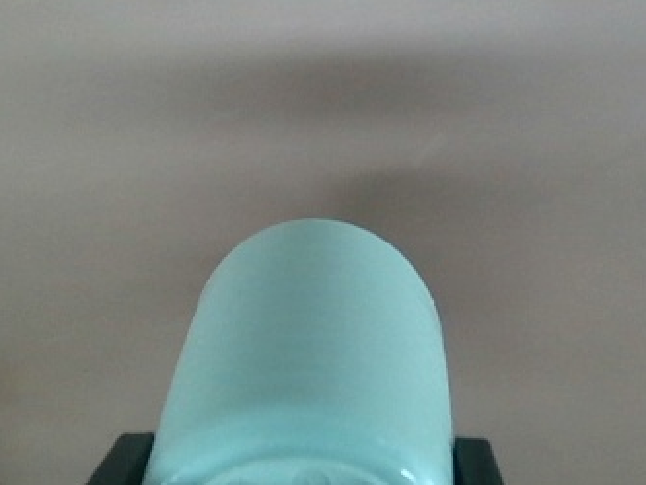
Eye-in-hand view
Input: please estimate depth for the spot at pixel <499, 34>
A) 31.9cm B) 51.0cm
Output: A
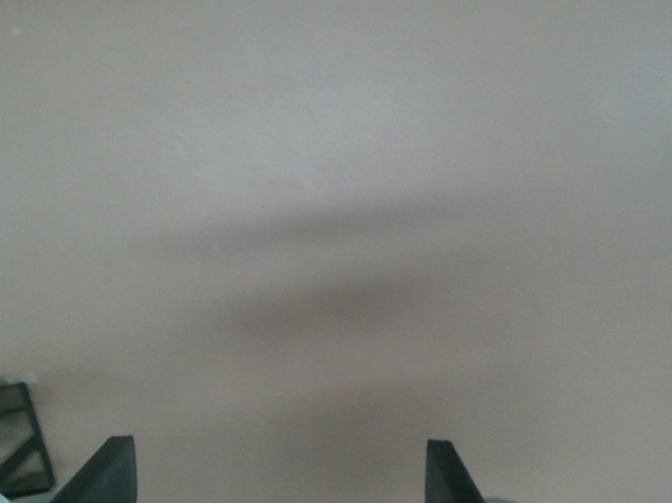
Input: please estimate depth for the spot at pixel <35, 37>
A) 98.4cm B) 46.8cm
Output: B
